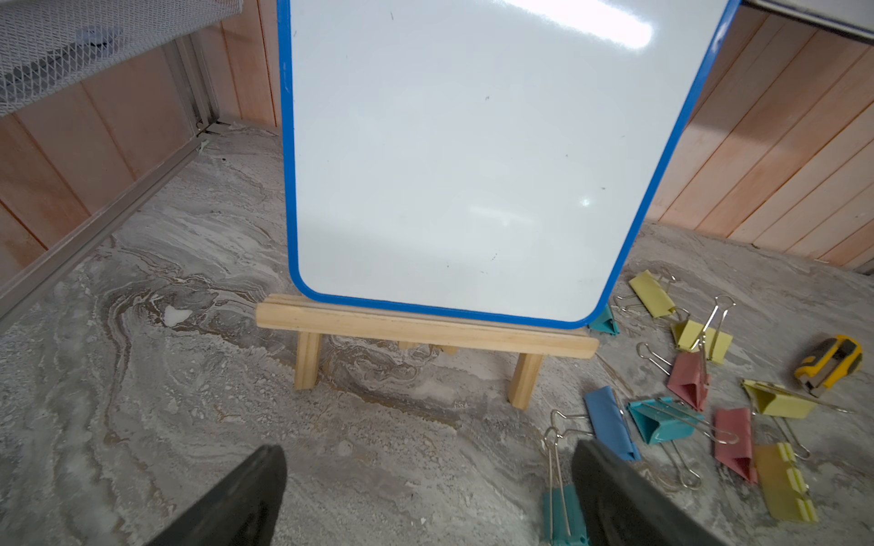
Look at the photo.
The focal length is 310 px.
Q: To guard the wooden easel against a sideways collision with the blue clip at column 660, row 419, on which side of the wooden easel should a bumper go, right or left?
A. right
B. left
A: A. right
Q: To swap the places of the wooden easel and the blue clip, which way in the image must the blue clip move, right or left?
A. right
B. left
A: B. left
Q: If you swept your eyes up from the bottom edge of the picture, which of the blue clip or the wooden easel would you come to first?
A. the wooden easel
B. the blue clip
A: B. the blue clip
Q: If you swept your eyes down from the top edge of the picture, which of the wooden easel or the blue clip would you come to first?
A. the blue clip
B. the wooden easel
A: B. the wooden easel
